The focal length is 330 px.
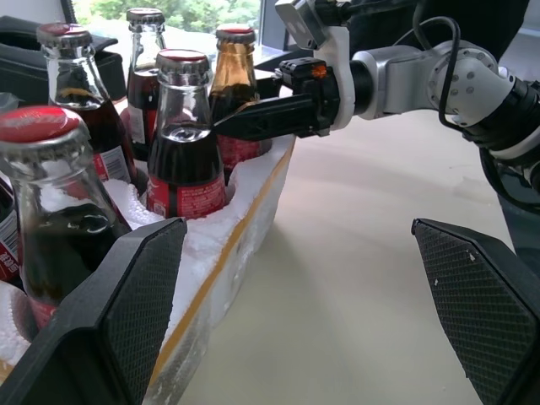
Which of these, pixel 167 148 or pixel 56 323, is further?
pixel 167 148

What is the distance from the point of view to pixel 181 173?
210 mm

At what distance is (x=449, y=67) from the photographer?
25.9 centimetres

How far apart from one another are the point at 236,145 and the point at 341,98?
3.58 inches

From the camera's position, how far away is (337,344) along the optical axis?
25.2cm

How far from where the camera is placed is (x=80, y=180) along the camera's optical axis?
0.126 metres

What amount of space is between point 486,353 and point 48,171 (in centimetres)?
14.0

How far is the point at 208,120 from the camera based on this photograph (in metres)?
0.208

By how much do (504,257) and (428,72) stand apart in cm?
25.0

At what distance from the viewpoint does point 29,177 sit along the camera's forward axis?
117mm

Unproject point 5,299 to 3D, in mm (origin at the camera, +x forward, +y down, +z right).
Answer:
(144, 42, -117)

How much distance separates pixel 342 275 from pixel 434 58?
201mm

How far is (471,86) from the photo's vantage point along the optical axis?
26.6cm

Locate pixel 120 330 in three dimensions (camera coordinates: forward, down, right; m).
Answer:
(0.060, 0.023, -0.028)

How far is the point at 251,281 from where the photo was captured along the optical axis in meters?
0.290

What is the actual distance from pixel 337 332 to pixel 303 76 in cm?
20.3

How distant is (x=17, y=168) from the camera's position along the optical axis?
0.115 metres

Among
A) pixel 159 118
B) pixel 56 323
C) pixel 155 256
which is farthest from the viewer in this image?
pixel 159 118

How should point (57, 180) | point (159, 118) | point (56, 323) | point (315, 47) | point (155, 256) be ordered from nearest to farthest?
point (56, 323) → point (155, 256) → point (57, 180) → point (159, 118) → point (315, 47)

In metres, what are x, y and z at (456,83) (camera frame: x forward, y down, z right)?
(0.267, -0.099, 0.151)

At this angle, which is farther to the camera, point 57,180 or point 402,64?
point 402,64

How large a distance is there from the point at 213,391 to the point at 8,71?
0.471m

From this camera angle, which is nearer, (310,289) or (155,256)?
(155,256)
